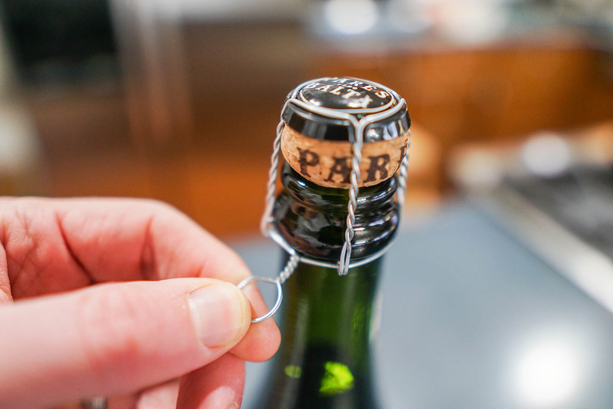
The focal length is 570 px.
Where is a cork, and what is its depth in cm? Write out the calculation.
Location: (339, 157)
Endpoints: (283, 156), (401, 162)
Apparent size = sqrt((401 - 283)**2 + (162 - 156)**2) = 118 px
Actual size ~ 2.9 cm
Distance = focal length * actual size / apparent size = 570 * 2.9 / 118 = 14.0 cm
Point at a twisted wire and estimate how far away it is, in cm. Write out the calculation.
Location: (350, 207)
Endpoints: (343, 275), (358, 132)
Apparent size = sqrt((358 - 343)**2 + (275 - 132)**2) = 144 px
Actual size ~ 3.4 cm
Distance = focal length * actual size / apparent size = 570 * 3.4 / 144 = 13.5 cm
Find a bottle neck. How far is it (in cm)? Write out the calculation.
Location: (328, 217)
Endpoints: (273, 212), (397, 222)
Apparent size = sqrt((397 - 273)**2 + (222 - 212)**2) = 124 px
Actual size ~ 3.2 cm
Distance = focal length * actual size / apparent size = 570 * 3.2 / 124 = 14.7 cm
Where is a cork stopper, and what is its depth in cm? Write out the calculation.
Location: (338, 126)
Endpoints: (283, 129), (408, 132)
Apparent size = sqrt((408 - 283)**2 + (132 - 129)**2) = 125 px
Actual size ~ 3.0 cm
Distance = focal length * actual size / apparent size = 570 * 3.0 / 125 = 13.7 cm
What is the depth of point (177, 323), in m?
0.148
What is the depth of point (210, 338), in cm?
15.5
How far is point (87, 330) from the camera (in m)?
0.135
